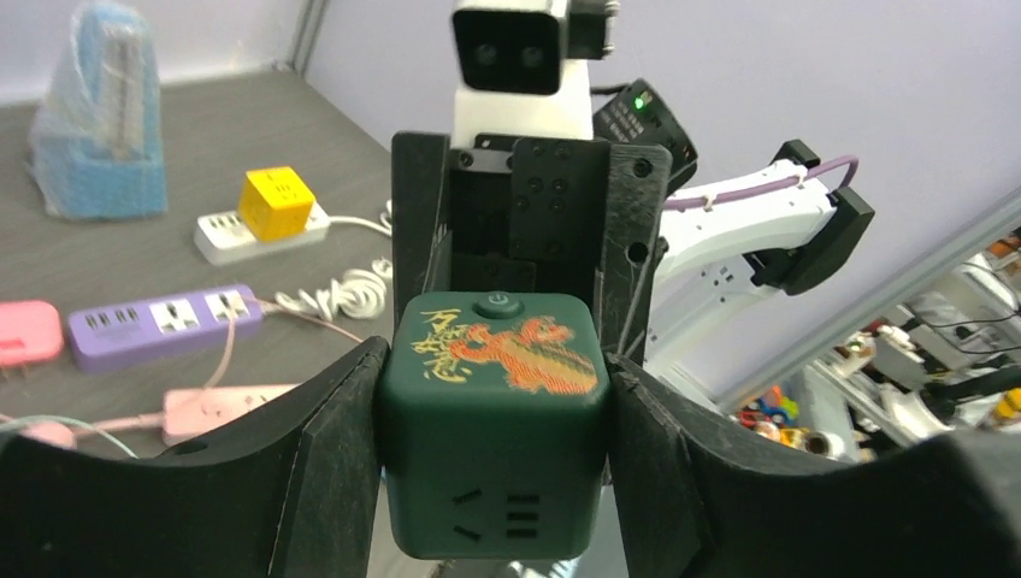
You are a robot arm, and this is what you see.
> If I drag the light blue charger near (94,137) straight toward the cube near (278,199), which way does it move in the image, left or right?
right
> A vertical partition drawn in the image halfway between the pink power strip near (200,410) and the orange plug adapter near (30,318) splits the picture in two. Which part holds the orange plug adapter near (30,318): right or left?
left
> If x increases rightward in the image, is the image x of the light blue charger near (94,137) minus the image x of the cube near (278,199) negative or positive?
negative
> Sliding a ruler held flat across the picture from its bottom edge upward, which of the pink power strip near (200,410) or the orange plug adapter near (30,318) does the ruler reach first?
the pink power strip
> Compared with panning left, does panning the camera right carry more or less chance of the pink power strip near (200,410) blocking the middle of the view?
less
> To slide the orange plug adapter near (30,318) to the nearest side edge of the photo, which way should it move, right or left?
left
